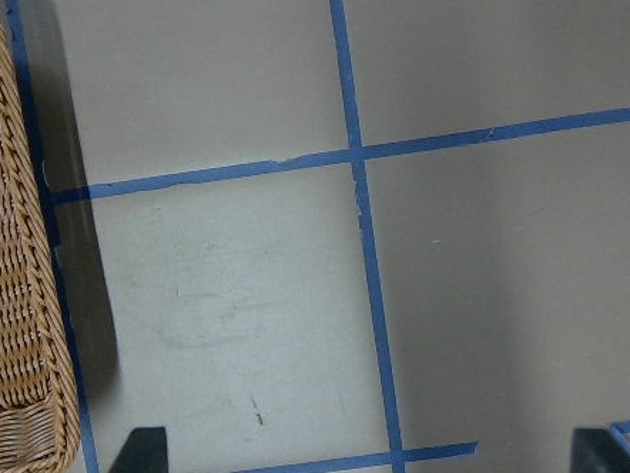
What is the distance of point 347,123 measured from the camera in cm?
49.0

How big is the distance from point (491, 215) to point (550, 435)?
0.178 metres

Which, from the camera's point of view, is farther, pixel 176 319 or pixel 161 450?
pixel 176 319

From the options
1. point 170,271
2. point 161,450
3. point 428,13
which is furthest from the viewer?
point 170,271

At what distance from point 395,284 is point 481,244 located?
0.071 metres

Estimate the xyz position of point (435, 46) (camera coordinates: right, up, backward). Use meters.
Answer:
(0.089, 0.141, -0.481)

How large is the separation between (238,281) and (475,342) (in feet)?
0.615

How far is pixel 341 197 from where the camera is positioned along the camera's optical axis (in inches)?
19.60

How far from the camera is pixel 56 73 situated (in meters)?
0.491

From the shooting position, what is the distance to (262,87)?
0.488 meters

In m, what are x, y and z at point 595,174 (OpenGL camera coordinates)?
(0.209, 0.046, -0.491)

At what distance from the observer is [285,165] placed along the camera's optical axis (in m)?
0.496

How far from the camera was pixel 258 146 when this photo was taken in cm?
49.4

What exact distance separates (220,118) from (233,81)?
0.029 meters

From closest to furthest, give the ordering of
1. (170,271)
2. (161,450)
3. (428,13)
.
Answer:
1. (161,450)
2. (428,13)
3. (170,271)

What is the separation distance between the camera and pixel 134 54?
488 mm

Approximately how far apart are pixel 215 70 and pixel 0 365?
278 mm

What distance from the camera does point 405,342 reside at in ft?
1.678

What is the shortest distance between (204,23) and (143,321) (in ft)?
0.761

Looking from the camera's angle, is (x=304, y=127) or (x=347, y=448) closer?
(x=304, y=127)

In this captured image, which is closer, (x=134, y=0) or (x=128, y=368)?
(x=134, y=0)

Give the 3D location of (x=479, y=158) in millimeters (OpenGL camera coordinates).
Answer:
(123, 58, -491)

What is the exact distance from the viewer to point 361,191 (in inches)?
19.56
